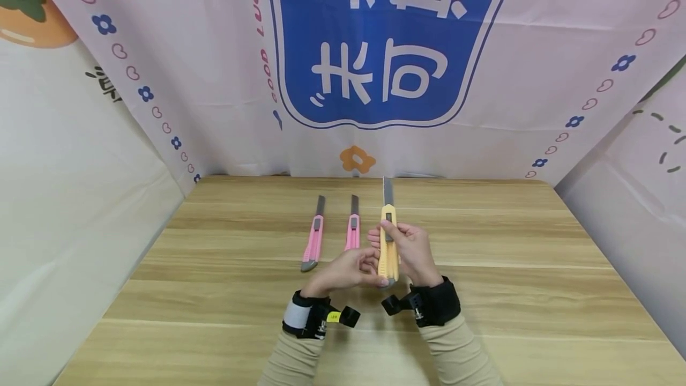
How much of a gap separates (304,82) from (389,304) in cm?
47.7

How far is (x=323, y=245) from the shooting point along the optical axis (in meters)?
0.573

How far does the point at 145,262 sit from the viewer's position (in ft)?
1.835

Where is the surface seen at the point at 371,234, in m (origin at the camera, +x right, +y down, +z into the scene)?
(0.036, 0.081, 0.454)

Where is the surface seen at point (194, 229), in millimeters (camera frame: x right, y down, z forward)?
(-376, 96, 621)

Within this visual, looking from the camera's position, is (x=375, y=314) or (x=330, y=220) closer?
(x=375, y=314)

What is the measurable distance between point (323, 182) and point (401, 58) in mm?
389

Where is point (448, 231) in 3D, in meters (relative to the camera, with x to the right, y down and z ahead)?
(0.229, 0.097, 0.605)

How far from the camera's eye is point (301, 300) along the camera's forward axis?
0.371 m

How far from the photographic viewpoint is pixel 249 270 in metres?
0.536

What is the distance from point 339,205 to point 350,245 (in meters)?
0.138

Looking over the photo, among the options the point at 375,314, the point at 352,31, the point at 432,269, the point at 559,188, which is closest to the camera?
the point at 432,269

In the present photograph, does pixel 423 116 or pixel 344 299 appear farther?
pixel 423 116

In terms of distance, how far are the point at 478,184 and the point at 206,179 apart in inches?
30.69

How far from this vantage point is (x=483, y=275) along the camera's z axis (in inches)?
20.66

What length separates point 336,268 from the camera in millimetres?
398

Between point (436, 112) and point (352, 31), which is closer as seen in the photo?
point (352, 31)

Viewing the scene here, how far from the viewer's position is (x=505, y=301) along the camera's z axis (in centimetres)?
48.7

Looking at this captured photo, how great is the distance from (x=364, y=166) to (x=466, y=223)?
11.98 inches

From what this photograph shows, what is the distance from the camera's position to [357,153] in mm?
680

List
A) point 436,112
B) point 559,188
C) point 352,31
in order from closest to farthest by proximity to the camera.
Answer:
point 352,31 → point 436,112 → point 559,188

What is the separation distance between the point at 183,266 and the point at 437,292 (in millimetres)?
511

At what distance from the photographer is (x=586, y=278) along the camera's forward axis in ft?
1.695
